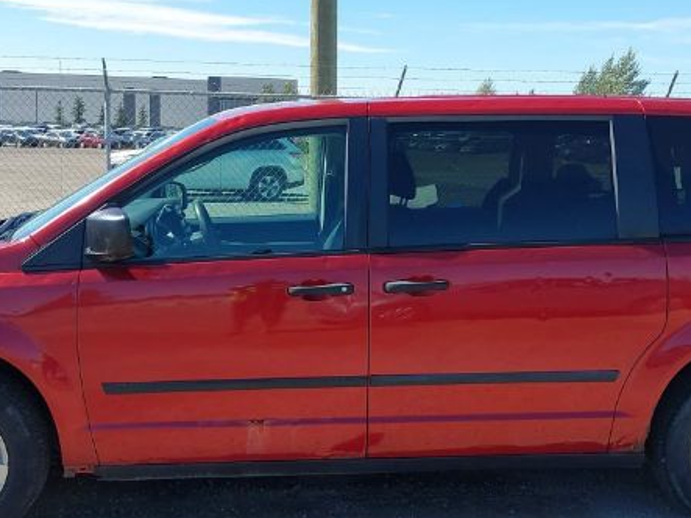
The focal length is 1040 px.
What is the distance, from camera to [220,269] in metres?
4.21

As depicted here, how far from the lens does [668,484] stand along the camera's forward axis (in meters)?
4.52

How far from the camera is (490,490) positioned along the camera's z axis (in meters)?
4.93

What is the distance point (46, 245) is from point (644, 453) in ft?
8.92

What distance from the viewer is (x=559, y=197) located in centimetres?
445

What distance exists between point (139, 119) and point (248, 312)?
16.4 meters

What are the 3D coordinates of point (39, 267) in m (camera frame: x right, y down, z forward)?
(-1.22, 0.03, 4.17)

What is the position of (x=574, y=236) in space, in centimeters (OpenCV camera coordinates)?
(97, -10, 439)

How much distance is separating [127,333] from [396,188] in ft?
4.12

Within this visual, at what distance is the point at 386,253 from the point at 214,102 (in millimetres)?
9459

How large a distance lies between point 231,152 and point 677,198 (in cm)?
193

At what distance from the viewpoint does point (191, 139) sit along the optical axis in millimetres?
4371

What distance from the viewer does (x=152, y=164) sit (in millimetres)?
4338

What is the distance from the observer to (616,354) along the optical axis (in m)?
4.36

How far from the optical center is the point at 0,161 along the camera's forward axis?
110 feet

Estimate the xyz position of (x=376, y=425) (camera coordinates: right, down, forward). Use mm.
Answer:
(130, 690, 4324)

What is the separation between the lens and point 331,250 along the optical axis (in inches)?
169

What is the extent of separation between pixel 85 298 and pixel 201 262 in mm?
481
